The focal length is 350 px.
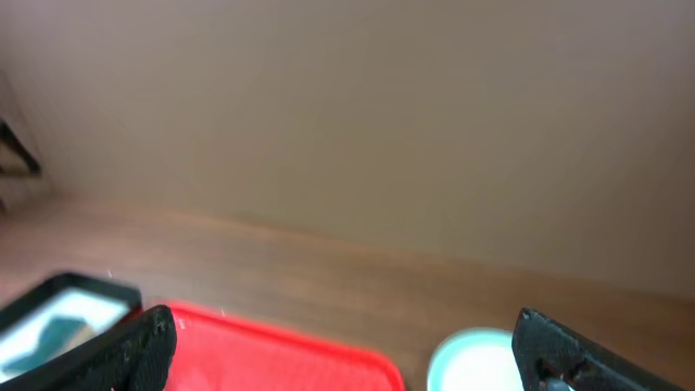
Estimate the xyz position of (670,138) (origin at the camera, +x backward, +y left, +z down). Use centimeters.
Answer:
(-49.4, -46.1, -7.9)

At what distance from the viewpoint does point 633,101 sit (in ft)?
1.595

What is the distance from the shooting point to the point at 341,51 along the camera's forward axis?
57.1cm

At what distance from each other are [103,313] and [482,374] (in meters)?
0.568

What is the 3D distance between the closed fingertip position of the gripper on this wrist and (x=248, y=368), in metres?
0.441

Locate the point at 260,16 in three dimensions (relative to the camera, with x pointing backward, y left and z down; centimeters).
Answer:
(-58.3, 14.0, -29.5)

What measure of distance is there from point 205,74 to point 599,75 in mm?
643

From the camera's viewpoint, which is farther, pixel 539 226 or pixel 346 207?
pixel 346 207

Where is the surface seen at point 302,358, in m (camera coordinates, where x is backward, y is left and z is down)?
(-0.481, 0.057, 0.226)

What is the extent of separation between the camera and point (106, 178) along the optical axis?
0.872 metres

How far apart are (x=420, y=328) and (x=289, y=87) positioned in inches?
18.00

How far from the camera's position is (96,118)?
0.793 m

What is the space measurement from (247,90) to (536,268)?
62.8 cm

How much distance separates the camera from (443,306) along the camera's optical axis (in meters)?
0.574

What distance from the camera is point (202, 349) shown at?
0.494 metres

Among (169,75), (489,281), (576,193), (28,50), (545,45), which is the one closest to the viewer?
(545,45)

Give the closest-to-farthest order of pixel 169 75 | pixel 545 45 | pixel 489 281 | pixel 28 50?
1. pixel 545 45
2. pixel 489 281
3. pixel 169 75
4. pixel 28 50

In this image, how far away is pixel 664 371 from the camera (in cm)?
47.2

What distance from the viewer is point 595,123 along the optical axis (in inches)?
20.15

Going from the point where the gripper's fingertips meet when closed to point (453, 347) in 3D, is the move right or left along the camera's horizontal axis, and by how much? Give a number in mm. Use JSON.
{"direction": "right", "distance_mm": 147}

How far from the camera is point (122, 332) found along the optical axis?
0.074 m

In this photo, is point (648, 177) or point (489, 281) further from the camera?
point (489, 281)

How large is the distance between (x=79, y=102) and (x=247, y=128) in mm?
424

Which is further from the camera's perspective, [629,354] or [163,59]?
[163,59]

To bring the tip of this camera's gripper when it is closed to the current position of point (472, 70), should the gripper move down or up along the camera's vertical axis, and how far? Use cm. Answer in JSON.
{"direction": "up", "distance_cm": 22.1}

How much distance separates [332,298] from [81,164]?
2.444 ft

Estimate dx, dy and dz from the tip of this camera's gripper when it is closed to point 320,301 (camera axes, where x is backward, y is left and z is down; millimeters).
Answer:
(-487, 39, 142)
